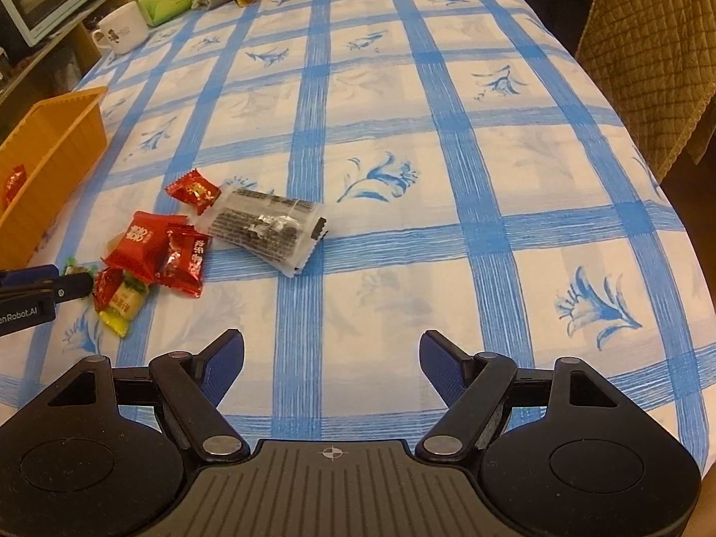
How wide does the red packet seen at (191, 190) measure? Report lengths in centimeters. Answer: I'd say 2.4 cm.
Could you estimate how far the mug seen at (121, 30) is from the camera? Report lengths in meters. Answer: Close to 0.522 m.
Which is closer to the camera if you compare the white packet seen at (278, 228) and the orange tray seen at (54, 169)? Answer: The nearer one is the white packet.
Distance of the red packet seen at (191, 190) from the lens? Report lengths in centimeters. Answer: About 26.8 cm from the camera.
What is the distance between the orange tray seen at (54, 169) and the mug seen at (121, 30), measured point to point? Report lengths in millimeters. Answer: Straight line: 392 mm.
